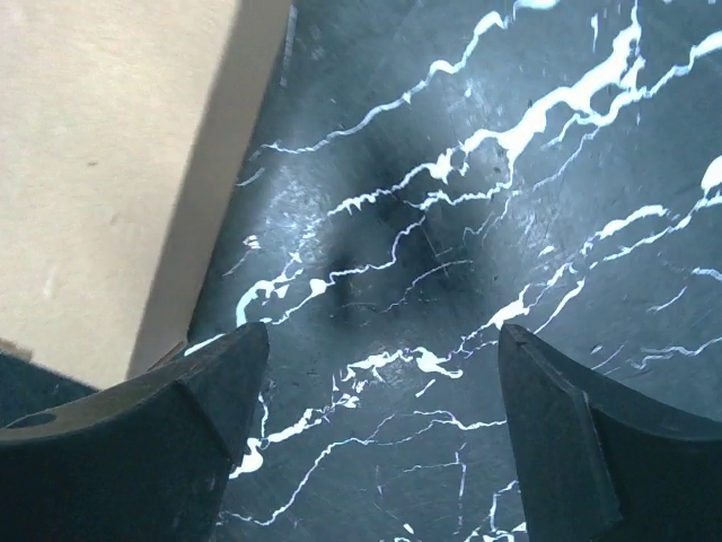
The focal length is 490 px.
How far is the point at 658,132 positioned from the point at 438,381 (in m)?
0.131

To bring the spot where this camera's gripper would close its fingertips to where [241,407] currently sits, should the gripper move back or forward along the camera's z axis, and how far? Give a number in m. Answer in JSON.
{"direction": "back", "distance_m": 0.018}

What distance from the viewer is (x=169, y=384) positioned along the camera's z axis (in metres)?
0.096

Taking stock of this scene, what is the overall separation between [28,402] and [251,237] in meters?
0.136

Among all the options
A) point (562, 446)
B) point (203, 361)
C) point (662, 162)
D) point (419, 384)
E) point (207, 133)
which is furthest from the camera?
point (419, 384)

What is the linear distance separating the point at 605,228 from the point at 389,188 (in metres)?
0.086

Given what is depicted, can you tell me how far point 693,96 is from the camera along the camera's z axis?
16.9 cm

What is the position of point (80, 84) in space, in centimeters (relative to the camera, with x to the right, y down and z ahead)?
(-7.9, -5.3, 14.6)

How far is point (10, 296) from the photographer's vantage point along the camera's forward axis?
0.539 feet

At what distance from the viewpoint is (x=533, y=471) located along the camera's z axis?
0.109 metres

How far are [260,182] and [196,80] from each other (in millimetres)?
60

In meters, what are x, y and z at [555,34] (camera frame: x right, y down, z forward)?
(0.070, -0.086, 0.171)

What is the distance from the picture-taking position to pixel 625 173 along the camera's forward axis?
17.9cm

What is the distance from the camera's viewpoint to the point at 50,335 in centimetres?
16.6

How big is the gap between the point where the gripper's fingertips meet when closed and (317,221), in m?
0.067

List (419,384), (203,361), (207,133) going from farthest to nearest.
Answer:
(419,384), (207,133), (203,361)

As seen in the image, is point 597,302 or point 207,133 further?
point 597,302

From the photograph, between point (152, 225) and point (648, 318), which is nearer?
point (152, 225)

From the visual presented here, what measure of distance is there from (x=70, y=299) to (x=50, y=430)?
10.4cm

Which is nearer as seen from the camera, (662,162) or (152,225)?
(152,225)

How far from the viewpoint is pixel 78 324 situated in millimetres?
164

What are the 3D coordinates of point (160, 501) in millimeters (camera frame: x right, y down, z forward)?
(-35, 40, 88)

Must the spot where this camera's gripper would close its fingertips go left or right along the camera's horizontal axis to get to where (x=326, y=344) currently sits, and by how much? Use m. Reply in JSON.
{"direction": "left", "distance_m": 0.020}

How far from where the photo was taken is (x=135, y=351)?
166 millimetres

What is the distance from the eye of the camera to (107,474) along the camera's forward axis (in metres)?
0.073

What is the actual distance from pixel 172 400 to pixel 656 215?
0.589 ft

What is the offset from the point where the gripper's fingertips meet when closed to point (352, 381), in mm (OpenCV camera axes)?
(-9, 29, 65)
